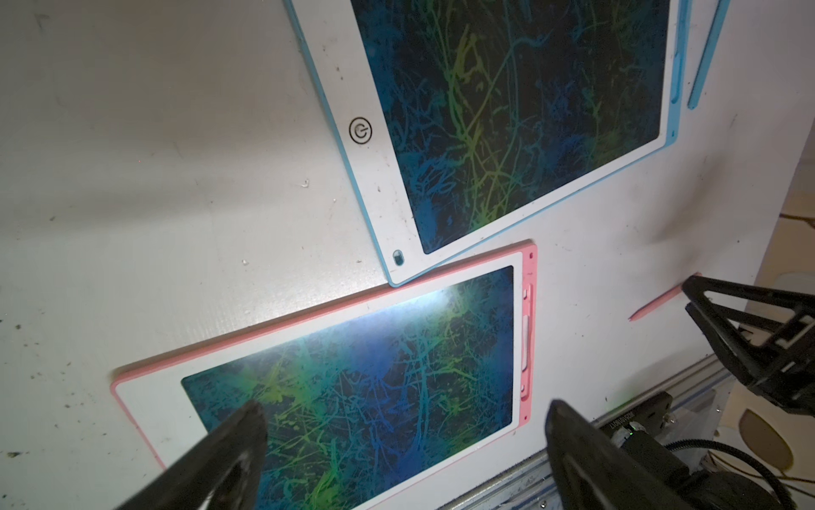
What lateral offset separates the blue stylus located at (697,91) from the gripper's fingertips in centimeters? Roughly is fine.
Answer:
right 26 cm
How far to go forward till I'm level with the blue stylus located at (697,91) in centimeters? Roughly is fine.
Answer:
23 cm
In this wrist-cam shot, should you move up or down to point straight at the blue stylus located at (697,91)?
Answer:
up
